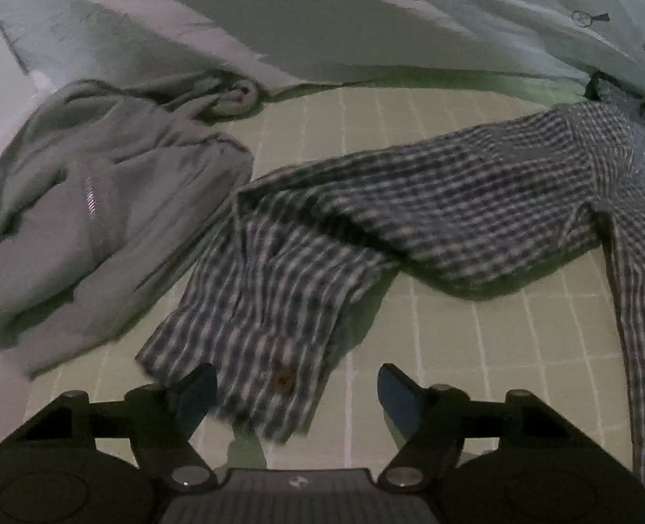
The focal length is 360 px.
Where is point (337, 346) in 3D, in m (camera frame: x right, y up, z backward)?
(0.008, -0.046, -0.199)

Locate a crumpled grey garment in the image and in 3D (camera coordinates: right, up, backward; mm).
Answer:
(94, 214), at (-155, 36, -215)

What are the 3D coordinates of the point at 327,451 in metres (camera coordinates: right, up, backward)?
(0.003, -0.092, -0.163)

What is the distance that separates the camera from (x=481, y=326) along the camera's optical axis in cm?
20.2

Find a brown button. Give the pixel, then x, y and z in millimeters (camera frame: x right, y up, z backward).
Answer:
[284,377], at (-19, -58, -177)

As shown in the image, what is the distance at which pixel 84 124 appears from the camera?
0.814ft

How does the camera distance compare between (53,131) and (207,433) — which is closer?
(207,433)

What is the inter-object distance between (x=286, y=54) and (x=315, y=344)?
32.0 cm

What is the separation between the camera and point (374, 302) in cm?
21.6

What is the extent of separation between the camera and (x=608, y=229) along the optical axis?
22.7 cm

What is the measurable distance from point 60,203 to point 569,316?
1.197 feet

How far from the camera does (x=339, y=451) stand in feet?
0.534

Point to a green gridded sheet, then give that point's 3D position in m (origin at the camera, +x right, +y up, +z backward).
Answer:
(467, 345), at (0.084, -0.046, -0.195)

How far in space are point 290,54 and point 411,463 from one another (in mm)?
398

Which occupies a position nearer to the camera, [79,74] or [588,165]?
[588,165]

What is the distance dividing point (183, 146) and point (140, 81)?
135 millimetres

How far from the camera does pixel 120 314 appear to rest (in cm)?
20.4

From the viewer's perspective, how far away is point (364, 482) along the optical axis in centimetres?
5.8

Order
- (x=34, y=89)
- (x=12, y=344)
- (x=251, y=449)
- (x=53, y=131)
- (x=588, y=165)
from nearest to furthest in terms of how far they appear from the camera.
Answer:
(x=251, y=449)
(x=12, y=344)
(x=53, y=131)
(x=588, y=165)
(x=34, y=89)

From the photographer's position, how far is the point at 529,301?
21.0cm
